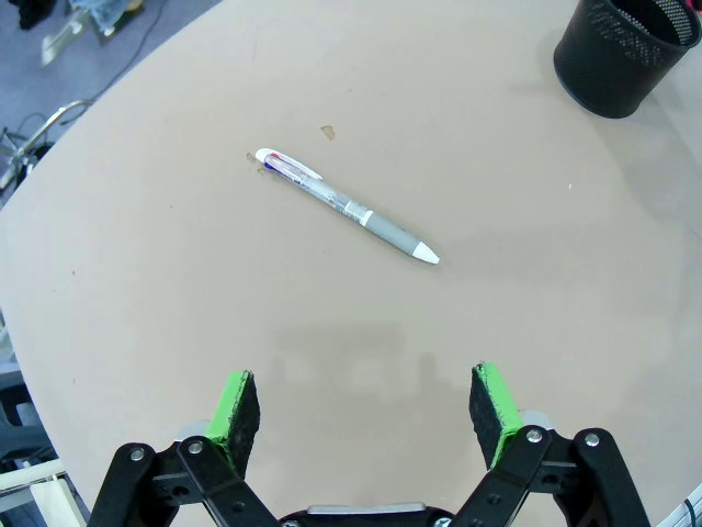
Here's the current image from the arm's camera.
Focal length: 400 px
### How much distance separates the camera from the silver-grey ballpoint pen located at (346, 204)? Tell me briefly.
Depth: 247 millimetres.

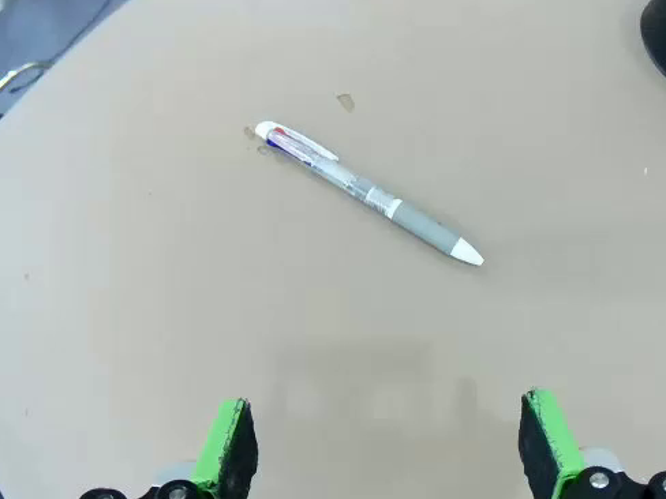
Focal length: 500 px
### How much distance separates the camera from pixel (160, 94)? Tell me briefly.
Depth: 295 millimetres.

